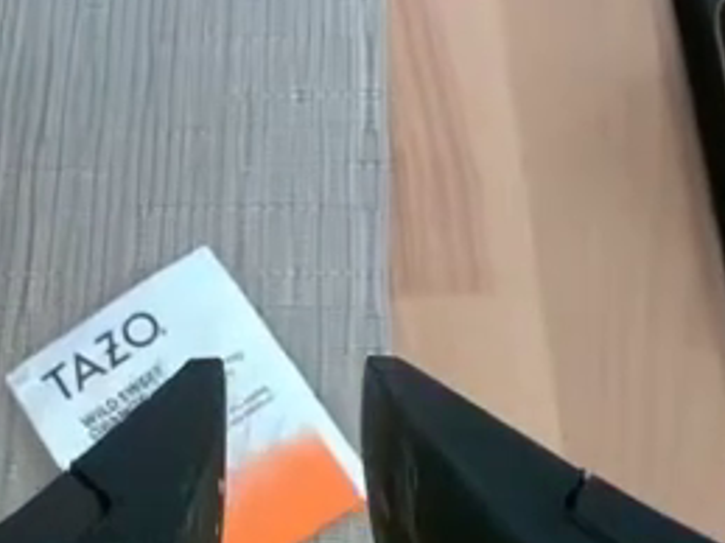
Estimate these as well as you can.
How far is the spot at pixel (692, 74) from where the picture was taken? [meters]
Roughly 0.286 m.
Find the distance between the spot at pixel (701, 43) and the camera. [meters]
Roughly 0.285 m.
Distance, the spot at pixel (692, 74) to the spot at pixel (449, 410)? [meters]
Roughly 0.224 m.
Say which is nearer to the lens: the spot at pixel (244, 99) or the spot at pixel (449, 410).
The spot at pixel (449, 410).
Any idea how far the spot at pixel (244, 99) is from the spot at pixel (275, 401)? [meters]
Roughly 0.092 m.
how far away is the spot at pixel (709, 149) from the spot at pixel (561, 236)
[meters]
Roughly 0.051 m.
